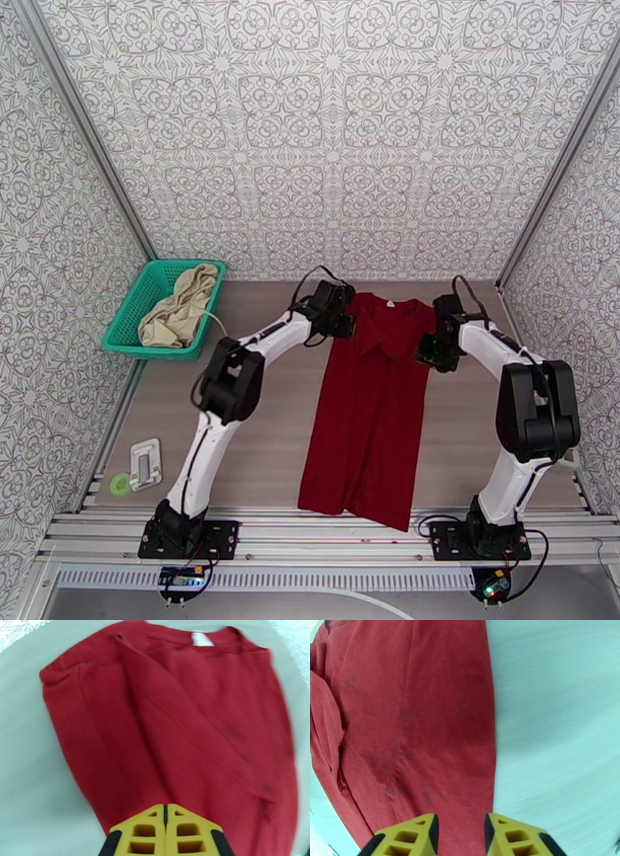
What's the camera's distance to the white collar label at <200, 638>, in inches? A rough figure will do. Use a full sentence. The white collar label at <200, 638> lies at roughly 7 inches from the camera.
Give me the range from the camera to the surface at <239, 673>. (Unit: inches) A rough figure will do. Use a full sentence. The estimated depth of the surface at <239, 673> from the camera is 7 inches.
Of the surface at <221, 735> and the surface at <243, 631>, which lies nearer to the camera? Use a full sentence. In the depth comparison of the surface at <221, 735> and the surface at <243, 631>, the closer one is the surface at <221, 735>.
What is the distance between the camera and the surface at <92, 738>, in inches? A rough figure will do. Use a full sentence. The surface at <92, 738> lies at roughly 5 inches from the camera.
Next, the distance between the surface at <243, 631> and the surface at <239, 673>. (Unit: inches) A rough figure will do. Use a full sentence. The Euclidean distance from the surface at <243, 631> to the surface at <239, 673> measures 6 inches.
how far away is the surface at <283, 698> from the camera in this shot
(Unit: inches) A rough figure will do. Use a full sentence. The range from the camera to the surface at <283, 698> is 9 inches.
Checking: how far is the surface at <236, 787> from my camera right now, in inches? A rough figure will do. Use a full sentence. The camera sees the surface at <236, 787> at a depth of 6 inches.
